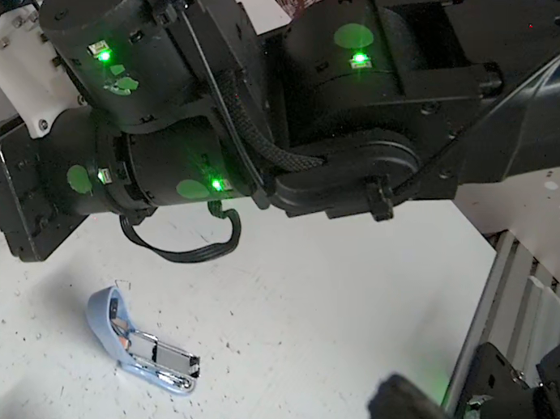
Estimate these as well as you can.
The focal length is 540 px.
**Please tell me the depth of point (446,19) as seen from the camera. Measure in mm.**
244 mm

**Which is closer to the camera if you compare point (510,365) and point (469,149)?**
Point (469,149)

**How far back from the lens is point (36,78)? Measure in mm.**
267 mm

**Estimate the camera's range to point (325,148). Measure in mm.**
224 mm

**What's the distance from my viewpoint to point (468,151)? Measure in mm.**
231 mm

